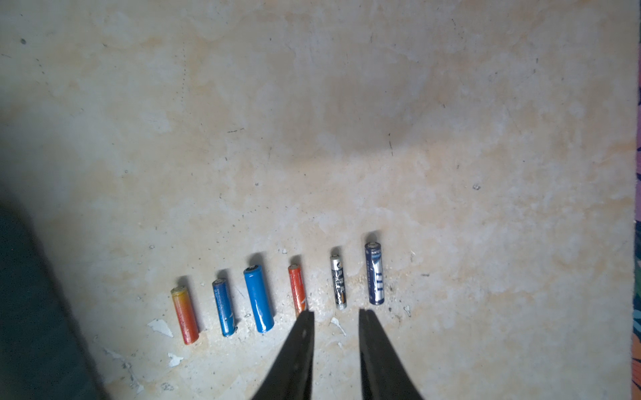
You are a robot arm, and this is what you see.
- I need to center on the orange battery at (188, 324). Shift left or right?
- left
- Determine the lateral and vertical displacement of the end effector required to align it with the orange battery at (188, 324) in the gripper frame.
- Move the gripper 109 millimetres left and 74 millimetres down.
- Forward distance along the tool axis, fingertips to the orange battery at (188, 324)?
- 52 millimetres in the pointing direction.
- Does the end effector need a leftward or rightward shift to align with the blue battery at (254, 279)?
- Left for the blue battery at (254, 279).
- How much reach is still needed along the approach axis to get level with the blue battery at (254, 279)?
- Close to 66 millimetres.
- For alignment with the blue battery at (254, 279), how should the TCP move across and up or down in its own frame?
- In gripper coordinates, pointing the fingers straight at the blue battery at (254, 279) calls for a shift of 57 millimetres left and 44 millimetres down.
